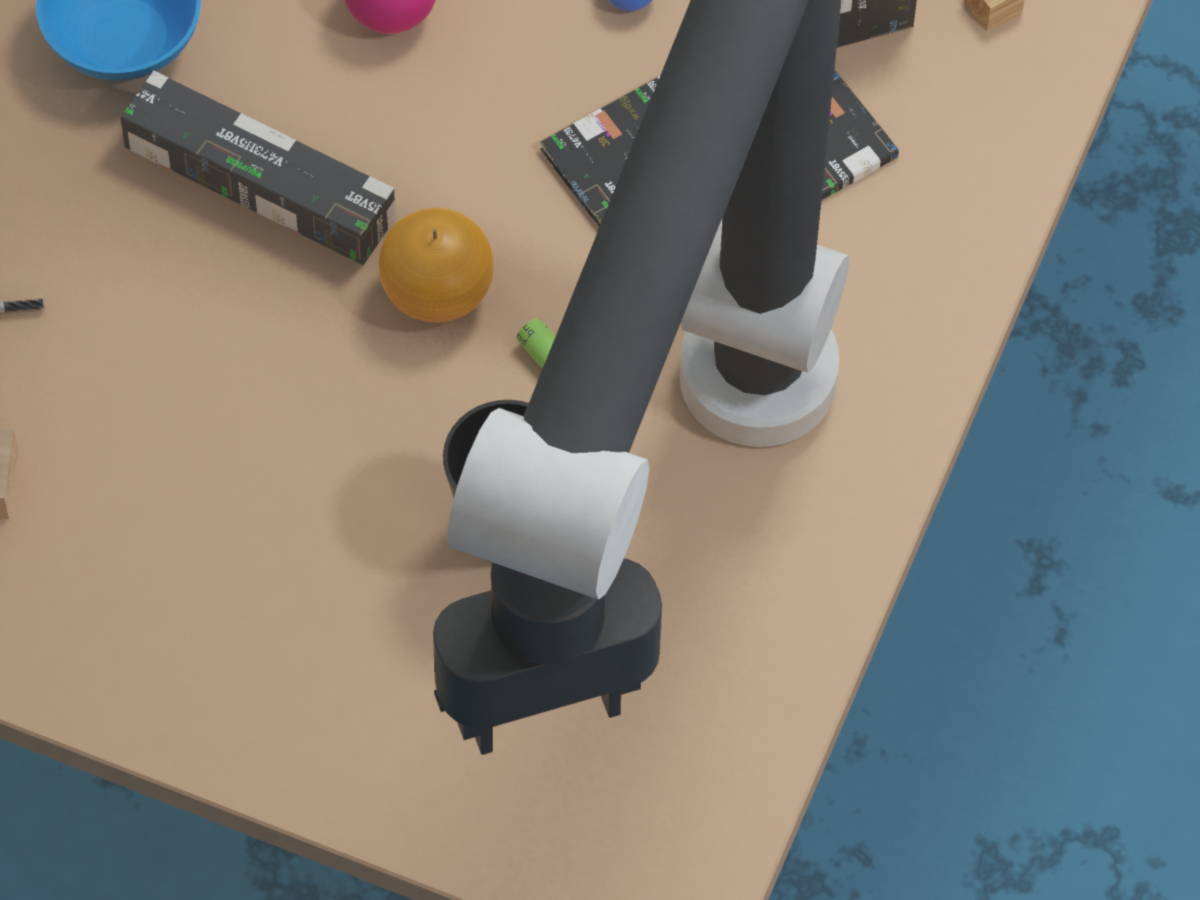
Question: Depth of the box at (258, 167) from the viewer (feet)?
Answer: 10.2ft

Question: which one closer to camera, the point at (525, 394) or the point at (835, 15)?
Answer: The point at (835, 15)

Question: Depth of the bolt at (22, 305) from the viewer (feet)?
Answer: 10.1ft

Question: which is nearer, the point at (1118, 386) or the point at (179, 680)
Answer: The point at (179, 680)

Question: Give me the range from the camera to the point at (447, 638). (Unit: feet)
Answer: 8.5ft

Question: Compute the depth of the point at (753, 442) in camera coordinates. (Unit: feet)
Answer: 10.0ft

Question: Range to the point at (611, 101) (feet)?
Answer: 10.4ft

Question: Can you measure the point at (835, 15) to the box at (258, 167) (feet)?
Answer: 1.9ft

